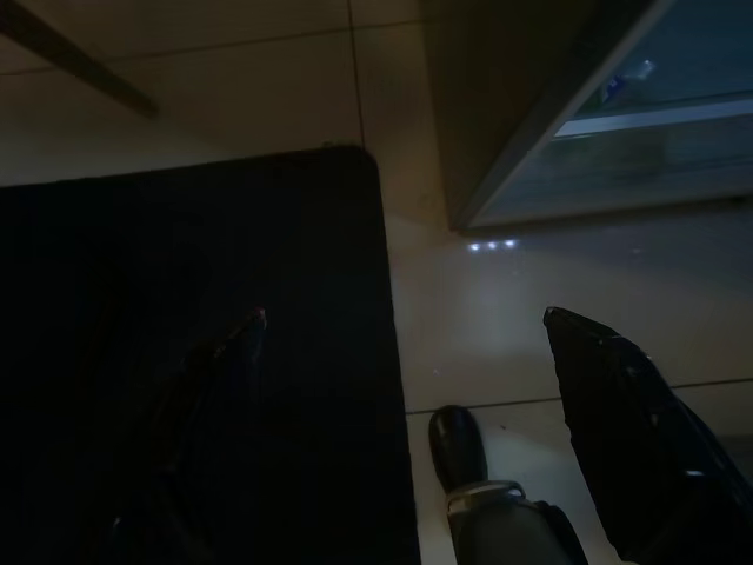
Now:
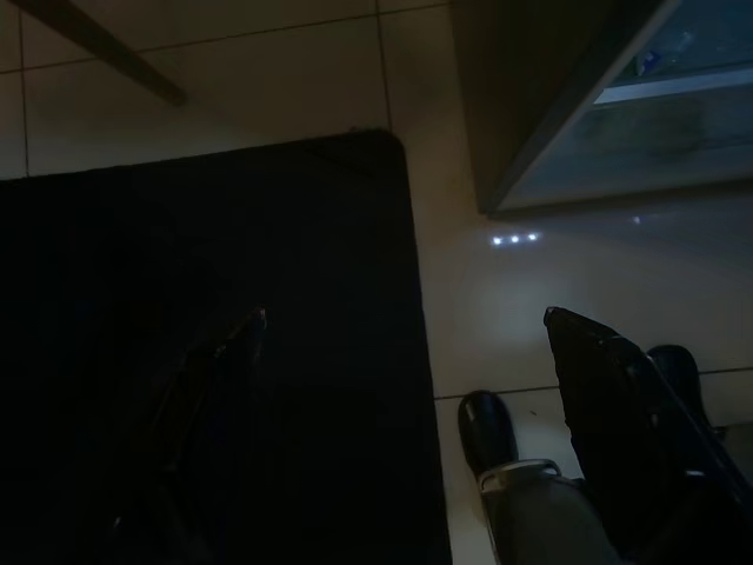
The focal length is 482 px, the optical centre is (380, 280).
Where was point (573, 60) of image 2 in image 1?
[535, 99]
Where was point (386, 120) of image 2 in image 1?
[359, 136]
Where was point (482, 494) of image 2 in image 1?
[448, 515]
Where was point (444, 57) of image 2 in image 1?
[416, 74]
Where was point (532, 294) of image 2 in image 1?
[502, 310]
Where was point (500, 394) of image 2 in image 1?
[471, 409]
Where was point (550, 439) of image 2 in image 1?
[520, 453]
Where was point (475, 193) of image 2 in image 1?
[447, 210]
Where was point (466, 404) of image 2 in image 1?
[437, 419]
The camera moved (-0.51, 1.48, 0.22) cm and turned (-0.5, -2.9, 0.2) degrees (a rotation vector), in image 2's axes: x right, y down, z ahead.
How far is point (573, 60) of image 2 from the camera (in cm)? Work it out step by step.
In image 1: (535, 99)
Lens distortion: small
With the camera's turn undone = (535, 99) rotated by (0.5, 2.9, -0.2) degrees = (562, 90)
Shift in y = 90 - 60 = 30 px
Pixels from centre = 90 - 280 = -190 px
Depth = (focal length * move down - pixels from centre * move ahead) / shift = (482 * 1.48 - (-190) * 0.22) / 30 = (713.36 - (-41.8)) / 30 = 755.16 / 30 = 25.2 cm
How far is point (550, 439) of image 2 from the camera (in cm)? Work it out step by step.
In image 1: (520, 453)
Lens distortion: small
With the camera's turn undone = (520, 453) rotated by (0.5, 2.9, -0.2) degrees = (547, 450)
Shift in y = 450 - 439 = 11 px
Pixels from centre = 450 - 280 = 170 px
Depth = (focal length * move down - pixels from centre * move ahead) / shift = (482 * 1.48 - 170 * 0.22) / 11 = (713.36 - 37.4) / 11 = 675.96 / 11 = 61.5 cm
